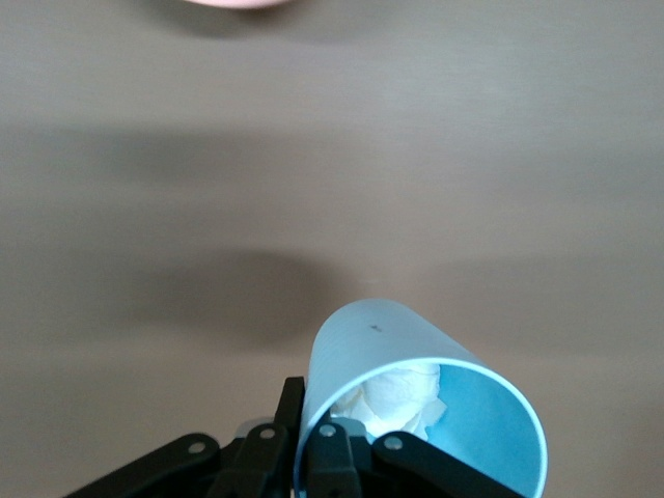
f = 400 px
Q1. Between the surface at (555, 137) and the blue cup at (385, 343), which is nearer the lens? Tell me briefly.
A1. The blue cup at (385, 343) sits closer.

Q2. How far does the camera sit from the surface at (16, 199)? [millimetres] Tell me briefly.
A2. It's roughly 243 millimetres from the lens.

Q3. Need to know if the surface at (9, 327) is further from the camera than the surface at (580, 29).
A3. yes

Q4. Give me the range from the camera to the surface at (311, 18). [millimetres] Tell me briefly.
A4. Around 220 millimetres.

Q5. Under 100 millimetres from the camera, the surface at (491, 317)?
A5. no

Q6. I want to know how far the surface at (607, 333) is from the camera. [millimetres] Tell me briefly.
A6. It's 294 millimetres away.

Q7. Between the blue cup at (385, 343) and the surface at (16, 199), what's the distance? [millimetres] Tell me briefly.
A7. About 245 millimetres, straight-line.

